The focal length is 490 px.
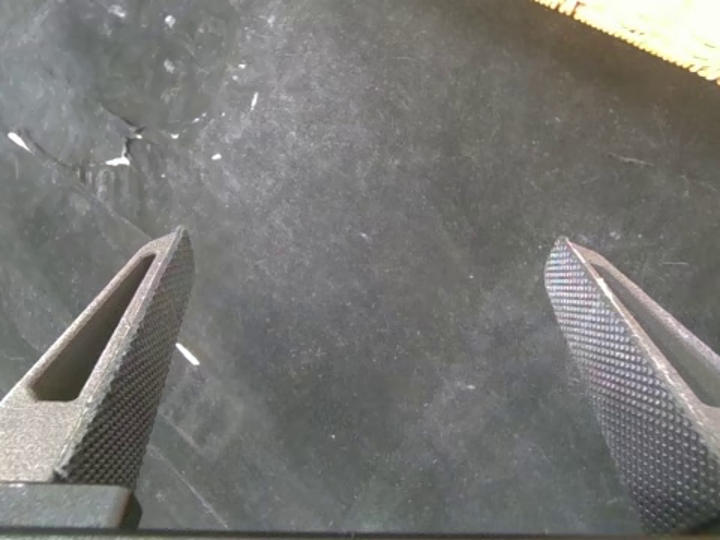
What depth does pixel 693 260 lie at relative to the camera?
0.716ft

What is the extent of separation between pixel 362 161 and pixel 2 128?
288 millimetres

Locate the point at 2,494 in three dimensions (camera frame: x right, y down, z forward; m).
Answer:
(-0.048, 0.030, 0.062)

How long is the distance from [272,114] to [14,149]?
216mm

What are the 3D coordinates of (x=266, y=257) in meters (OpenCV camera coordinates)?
(-0.055, -0.007, 0.283)

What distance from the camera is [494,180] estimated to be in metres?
0.245

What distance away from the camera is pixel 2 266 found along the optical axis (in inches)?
13.71

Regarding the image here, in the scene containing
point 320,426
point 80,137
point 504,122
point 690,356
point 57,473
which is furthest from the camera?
point 80,137

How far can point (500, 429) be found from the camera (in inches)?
9.52

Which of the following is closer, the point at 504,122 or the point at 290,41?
the point at 504,122

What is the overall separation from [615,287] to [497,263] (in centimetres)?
14.3

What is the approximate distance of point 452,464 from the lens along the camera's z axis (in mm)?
248

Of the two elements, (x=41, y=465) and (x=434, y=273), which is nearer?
(x=41, y=465)

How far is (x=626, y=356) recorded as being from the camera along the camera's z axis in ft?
0.298

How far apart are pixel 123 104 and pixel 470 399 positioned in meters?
0.285

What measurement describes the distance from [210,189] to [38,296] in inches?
6.37

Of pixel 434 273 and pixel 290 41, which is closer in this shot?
pixel 434 273

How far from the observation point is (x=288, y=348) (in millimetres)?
278

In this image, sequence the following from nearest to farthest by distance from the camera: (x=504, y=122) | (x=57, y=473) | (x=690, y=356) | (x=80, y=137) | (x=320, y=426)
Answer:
1. (x=57, y=473)
2. (x=690, y=356)
3. (x=504, y=122)
4. (x=320, y=426)
5. (x=80, y=137)

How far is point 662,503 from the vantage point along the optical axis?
0.262 ft

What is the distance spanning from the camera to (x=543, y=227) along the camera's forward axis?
0.238 m

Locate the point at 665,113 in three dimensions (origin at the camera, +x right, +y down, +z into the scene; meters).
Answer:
(0.135, -0.069, 0.223)

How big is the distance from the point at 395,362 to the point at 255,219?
0.378 feet
